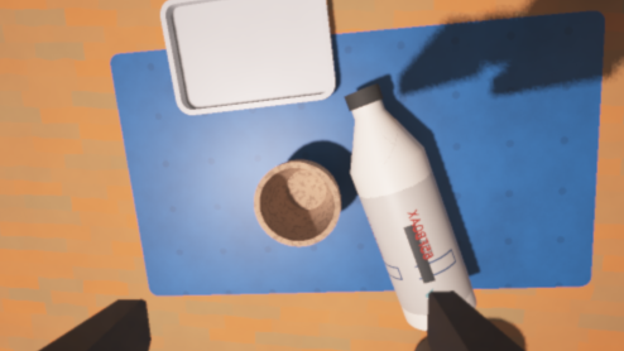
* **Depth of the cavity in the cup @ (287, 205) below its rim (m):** 0.049
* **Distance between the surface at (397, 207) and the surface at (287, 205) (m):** 0.114
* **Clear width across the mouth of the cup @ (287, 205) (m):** 0.063
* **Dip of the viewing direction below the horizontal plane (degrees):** 75
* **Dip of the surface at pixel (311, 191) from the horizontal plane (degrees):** 0
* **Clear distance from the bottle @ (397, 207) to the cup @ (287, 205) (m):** 0.014
